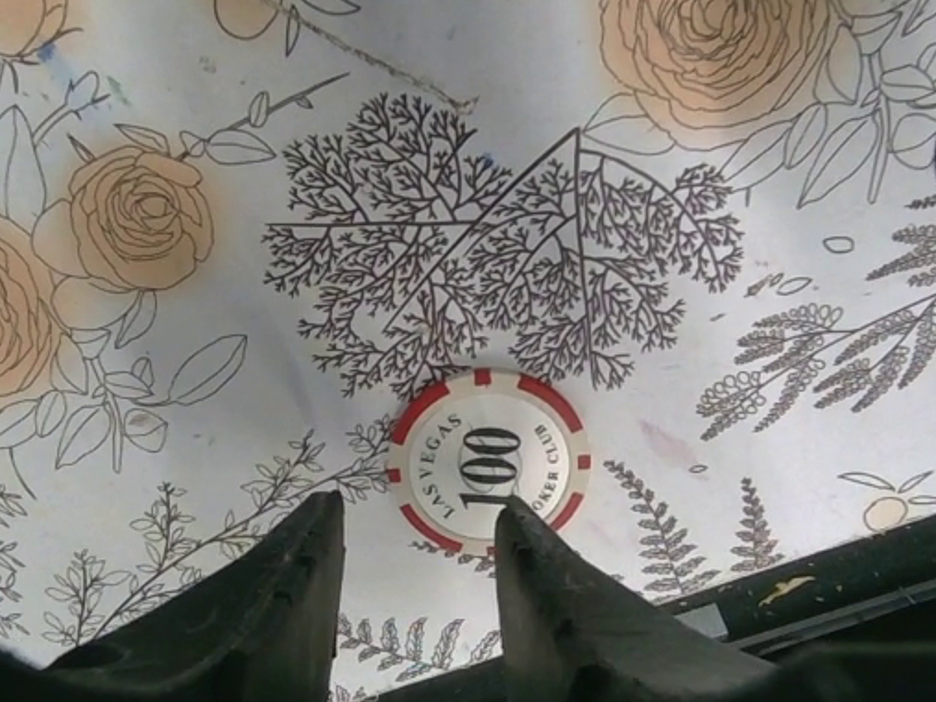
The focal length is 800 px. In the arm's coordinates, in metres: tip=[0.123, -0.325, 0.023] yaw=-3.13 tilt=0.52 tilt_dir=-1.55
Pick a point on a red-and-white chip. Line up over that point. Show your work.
Red-and-white chip: at (490, 444)
Going straight down, the gripper lands at: (416, 478)
Error right in the picture ≈ 0.015 m
Error up in the picture ≈ 0.008 m
Picture right, in the arm's axes = (cos(yaw), sin(yaw)) = (cos(-3.13), sin(-3.13)) = (-1.000, -0.012)
Picture up, in the arm's axes = (-sin(yaw), cos(yaw)) = (0.012, -1.000)
Move = error right × picture right + error up × picture up = 0.015 × (-1.000, -0.012) + 0.008 × (0.012, -1.000) = (-0.015, -0.008) m
Target = tip + move = (0.123, -0.325) + (-0.015, -0.008) = (0.108, -0.333) m
Length of the move = √((-0.015)² + (-0.008)²) = 0.017 m
Lined up to begin with (within 0.02 m)? 0.017 < 0.02, so yes
